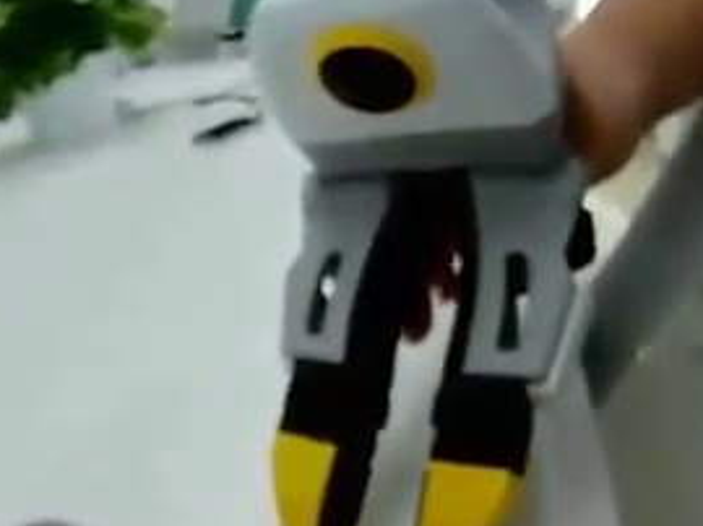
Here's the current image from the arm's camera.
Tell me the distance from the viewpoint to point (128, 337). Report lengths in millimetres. 260
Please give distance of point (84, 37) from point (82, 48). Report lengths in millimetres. 15
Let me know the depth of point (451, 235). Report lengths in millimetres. 178
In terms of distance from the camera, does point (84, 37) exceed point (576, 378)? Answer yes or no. Yes
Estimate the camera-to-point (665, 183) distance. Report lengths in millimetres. 248
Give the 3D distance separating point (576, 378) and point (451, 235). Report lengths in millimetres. 105
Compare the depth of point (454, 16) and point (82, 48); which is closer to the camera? point (454, 16)
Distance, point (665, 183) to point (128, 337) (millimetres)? 280
